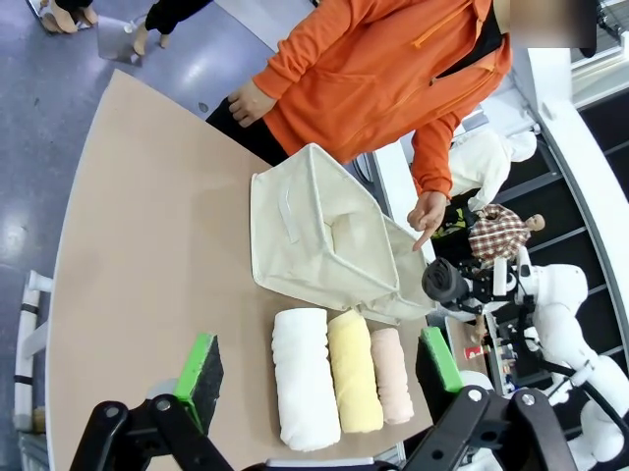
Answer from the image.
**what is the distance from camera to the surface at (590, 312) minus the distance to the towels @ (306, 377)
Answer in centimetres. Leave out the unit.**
291.8

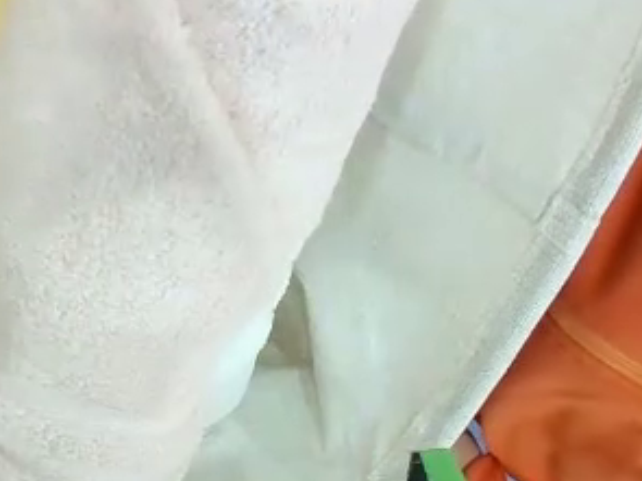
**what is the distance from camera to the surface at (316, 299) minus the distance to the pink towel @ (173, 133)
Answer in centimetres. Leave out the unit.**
17.2

